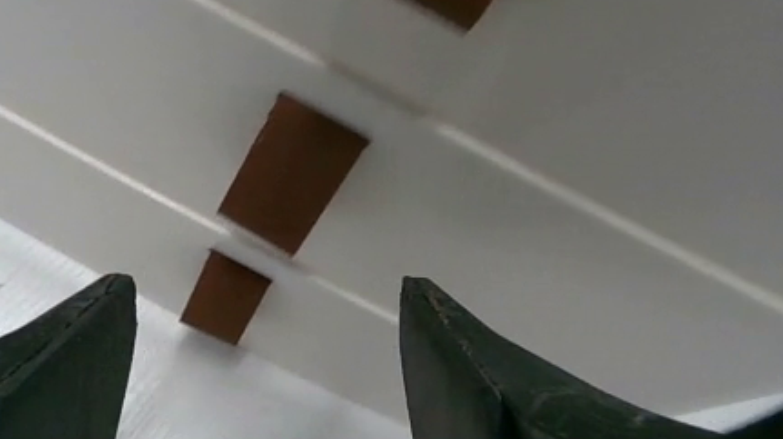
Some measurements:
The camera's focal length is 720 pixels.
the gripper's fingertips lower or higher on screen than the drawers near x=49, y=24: lower
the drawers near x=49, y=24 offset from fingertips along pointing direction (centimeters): 5
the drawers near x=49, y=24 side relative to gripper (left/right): left
